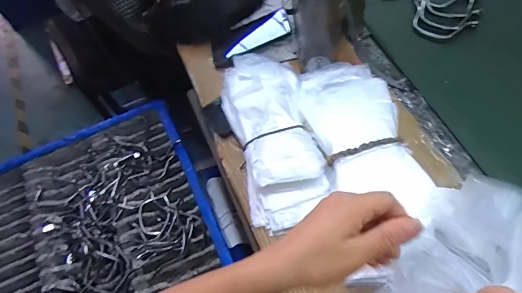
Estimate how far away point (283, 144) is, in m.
0.546
